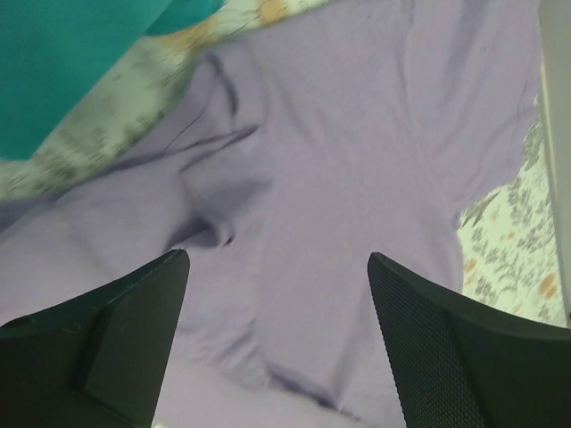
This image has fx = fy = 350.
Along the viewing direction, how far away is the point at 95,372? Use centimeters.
7.8 cm
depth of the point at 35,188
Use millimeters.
187 mm
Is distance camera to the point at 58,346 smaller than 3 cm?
No
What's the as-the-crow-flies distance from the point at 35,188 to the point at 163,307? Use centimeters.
12.2 cm
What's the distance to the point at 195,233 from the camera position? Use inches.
9.5 in
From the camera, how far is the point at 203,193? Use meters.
0.232 m
